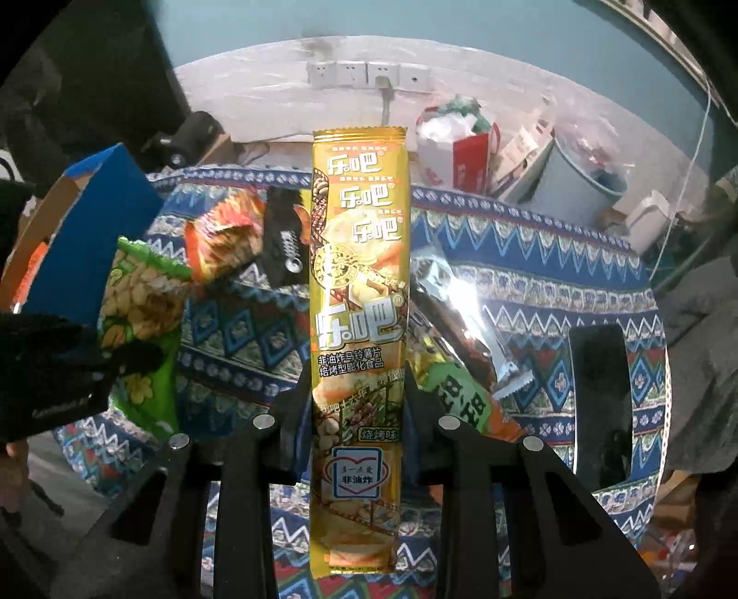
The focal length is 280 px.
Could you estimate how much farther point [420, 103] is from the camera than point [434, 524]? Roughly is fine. 48 cm.
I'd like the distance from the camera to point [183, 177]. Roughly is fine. 30 cm.
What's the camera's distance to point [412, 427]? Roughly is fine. 8 cm.
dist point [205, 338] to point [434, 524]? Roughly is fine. 24 cm.
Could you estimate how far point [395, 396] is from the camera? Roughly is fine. 9 cm.
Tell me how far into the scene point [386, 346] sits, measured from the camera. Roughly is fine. 9 cm.
